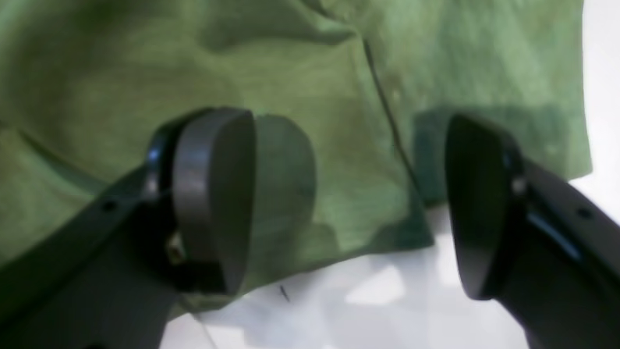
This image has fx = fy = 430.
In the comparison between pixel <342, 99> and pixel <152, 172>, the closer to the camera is pixel <152, 172>.
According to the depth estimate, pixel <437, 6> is 12.1cm from the camera.
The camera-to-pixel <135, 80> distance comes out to 13.2cm.
